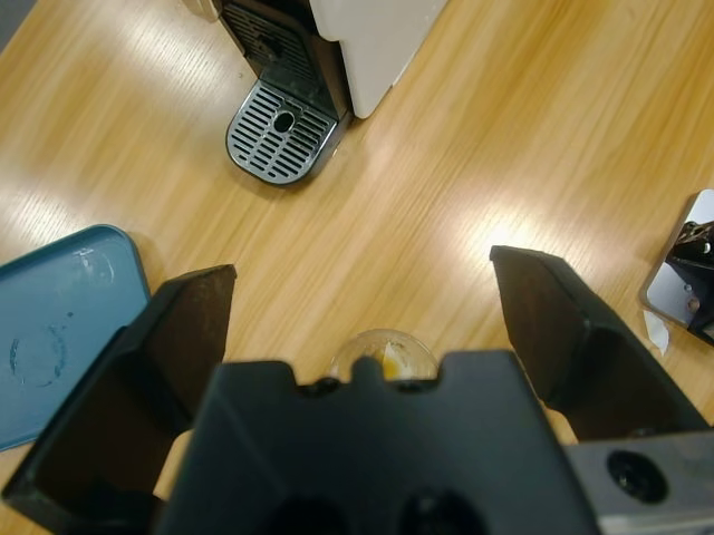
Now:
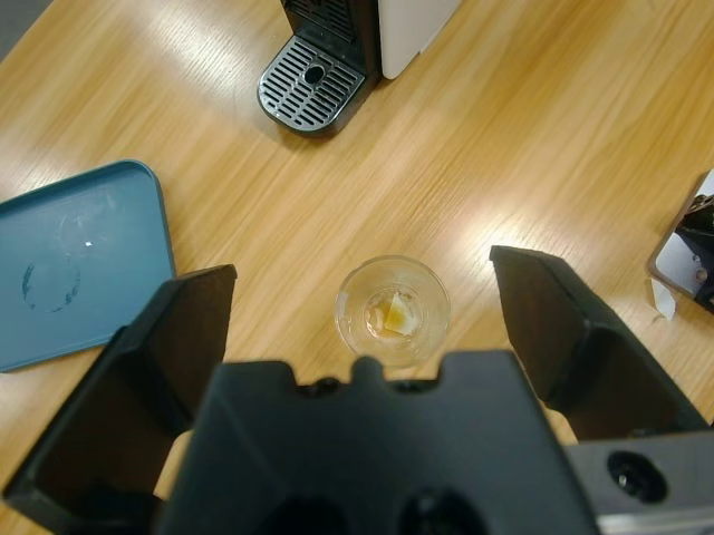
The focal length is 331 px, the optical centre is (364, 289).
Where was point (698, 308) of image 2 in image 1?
[692, 337]
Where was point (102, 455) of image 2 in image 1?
on the gripper
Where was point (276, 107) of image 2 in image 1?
[247, 160]
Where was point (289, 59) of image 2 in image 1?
[256, 107]
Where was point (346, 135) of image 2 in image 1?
[323, 180]
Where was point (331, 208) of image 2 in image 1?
[315, 259]
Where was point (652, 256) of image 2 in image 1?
[643, 287]
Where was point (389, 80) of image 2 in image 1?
[363, 120]
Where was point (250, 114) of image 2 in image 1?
[222, 164]
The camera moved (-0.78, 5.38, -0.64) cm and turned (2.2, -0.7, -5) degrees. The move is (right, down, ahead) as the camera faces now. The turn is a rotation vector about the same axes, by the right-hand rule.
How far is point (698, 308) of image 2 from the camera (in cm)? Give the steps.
In image 1: (692, 337)
Lens distortion: too large to triangulate
Estimated depth ≈ 25.7 cm
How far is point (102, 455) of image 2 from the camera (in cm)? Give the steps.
In image 1: it moves with the camera, so can't triangulate
Estimated depth ≈ 6.7 cm
